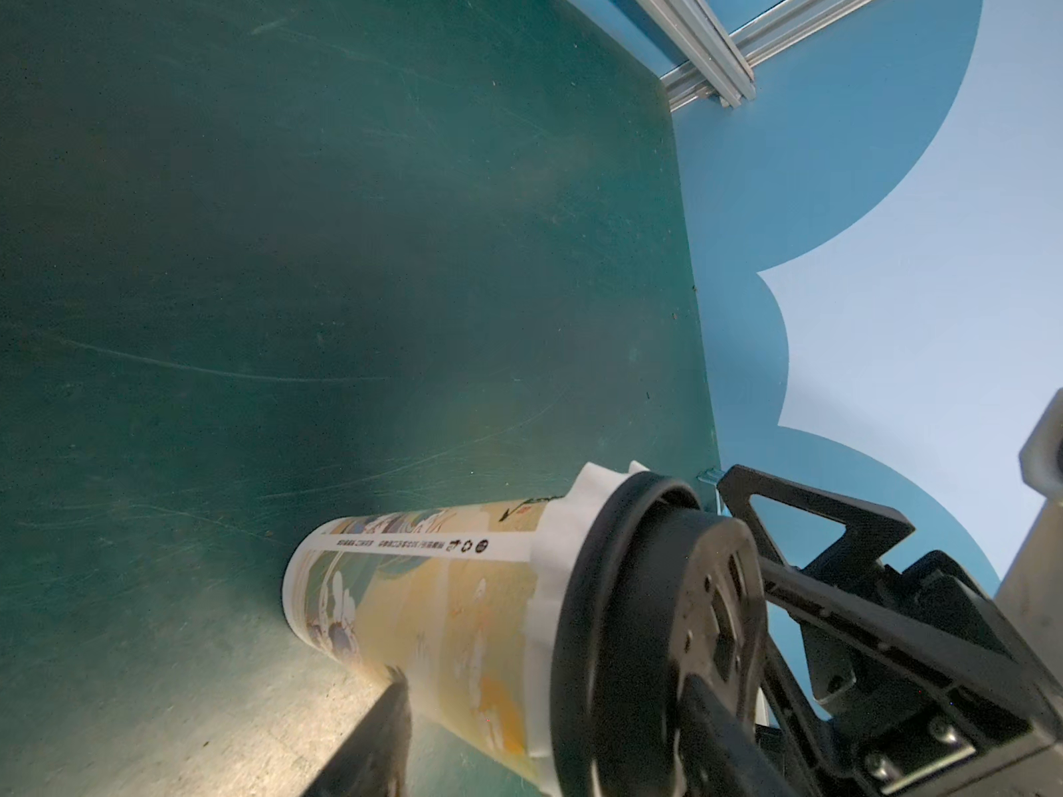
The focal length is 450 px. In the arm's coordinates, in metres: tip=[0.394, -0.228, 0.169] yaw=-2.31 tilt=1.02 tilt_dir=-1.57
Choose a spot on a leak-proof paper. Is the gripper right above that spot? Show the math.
Leak-proof paper: pixel (561, 552)
Spot straight below the gripper: (548, 672)
Offset right in the picture ≈ 0.004 m
Offset up in the picture ≈ 0.022 m
Picture right, in the arm's axes = (cos(yaw), sin(yaw)) = (cos(-2.31), sin(-2.31)) = (-0.674, -0.739)
Picture up, in the arm's axes = (-sin(yaw), cos(yaw)) = (0.739, -0.674)
Move = offset right · picture right + offset up · picture up = 0.004 · (-0.674, -0.739) + 0.022 · (0.739, -0.674) = (0.014, -0.018) m
Target = tip + move = (0.394, -0.228) + (0.014, -0.018) = (0.408, -0.246) m
Length of the move = √(0.014² + (-0.018)²) = 0.023 m
Lined up (within 0.02 m)? 0.023 ≥ 0.02, so no
